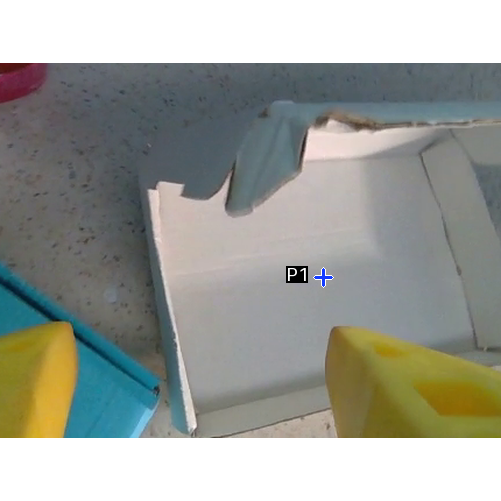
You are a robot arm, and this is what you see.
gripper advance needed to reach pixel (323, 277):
0.147 meters
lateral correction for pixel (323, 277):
right
